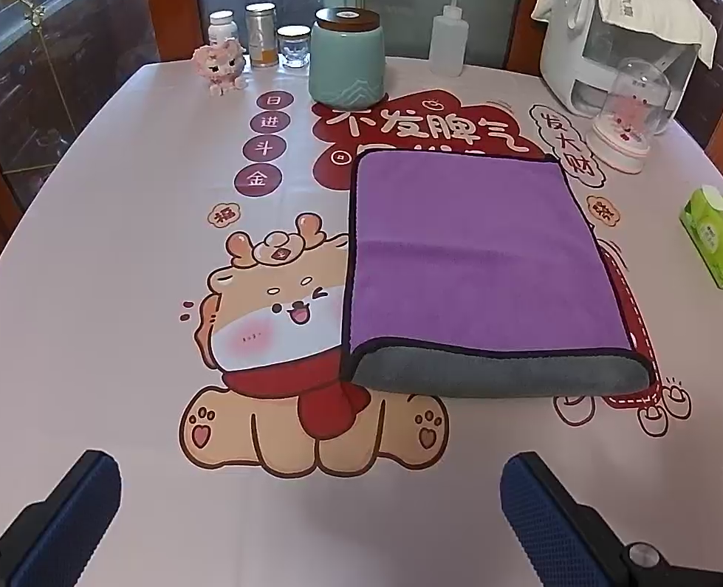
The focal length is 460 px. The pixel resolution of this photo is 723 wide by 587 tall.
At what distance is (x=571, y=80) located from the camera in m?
0.651

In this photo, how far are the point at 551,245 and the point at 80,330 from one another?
0.495 meters

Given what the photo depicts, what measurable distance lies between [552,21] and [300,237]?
63.3 cm

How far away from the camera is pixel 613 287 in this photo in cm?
44.8

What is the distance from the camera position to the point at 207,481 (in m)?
0.300

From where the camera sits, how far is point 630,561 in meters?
0.065

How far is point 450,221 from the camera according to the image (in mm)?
482

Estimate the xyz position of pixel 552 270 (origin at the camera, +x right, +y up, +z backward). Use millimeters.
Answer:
(202, 26, -452)

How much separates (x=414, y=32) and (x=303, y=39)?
23.4cm

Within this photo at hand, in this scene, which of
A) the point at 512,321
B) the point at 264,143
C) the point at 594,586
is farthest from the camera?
the point at 264,143

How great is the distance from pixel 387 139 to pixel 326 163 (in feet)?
0.326

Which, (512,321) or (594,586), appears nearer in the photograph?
(594,586)

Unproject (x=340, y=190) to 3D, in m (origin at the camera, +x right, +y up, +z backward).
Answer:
(-0.022, 0.116, -0.508)

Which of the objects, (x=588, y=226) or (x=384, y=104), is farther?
(x=384, y=104)

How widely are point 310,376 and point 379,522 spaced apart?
12.9 centimetres

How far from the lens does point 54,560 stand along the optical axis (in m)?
0.063

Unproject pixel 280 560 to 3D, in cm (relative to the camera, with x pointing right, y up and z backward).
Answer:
(-5.2, -18.3, -27.0)

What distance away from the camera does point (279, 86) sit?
2.195 ft

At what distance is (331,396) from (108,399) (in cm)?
18.9

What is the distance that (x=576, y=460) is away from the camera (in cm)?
33.1

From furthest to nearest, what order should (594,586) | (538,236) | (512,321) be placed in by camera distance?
1. (538,236)
2. (512,321)
3. (594,586)

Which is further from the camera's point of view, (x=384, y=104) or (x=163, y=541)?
(x=384, y=104)

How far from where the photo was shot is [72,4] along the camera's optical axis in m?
0.658
